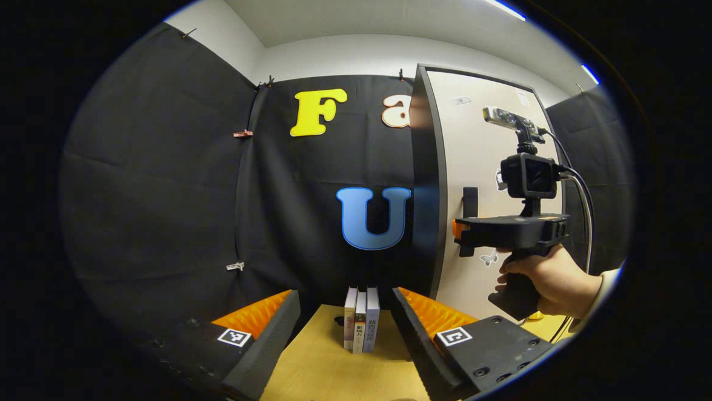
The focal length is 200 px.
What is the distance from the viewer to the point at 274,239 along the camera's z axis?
840 millimetres

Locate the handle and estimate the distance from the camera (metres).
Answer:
[470, 198], 0.331 metres

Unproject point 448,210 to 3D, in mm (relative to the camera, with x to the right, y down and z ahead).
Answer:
(182, 23, 352)

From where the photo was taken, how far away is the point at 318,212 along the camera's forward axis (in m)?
0.839

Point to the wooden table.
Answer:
(321,367)

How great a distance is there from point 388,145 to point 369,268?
2.077 ft

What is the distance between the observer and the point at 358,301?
50.2 cm

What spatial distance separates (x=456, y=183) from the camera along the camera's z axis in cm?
35.3

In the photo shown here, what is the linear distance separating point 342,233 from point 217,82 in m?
1.019

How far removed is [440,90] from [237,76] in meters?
1.002

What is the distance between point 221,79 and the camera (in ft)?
1.899

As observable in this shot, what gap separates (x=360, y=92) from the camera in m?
0.869

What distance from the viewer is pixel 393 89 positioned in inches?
34.17

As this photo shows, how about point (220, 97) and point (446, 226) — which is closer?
point (446, 226)

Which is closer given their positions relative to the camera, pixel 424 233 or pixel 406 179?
pixel 424 233

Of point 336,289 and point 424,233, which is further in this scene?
point 336,289

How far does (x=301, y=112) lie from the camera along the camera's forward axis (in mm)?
868

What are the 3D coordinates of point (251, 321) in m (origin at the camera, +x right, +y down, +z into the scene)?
(-0.064, 0.088, 0.086)

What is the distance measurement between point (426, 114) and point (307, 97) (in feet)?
2.406
